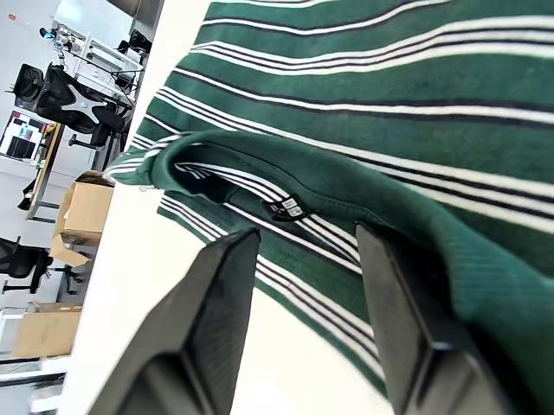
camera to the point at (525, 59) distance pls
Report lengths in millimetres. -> about 95 mm
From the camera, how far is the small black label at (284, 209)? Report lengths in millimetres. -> about 132 mm
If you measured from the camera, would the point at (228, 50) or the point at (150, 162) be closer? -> the point at (150, 162)
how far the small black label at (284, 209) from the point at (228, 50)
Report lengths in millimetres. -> about 160 mm
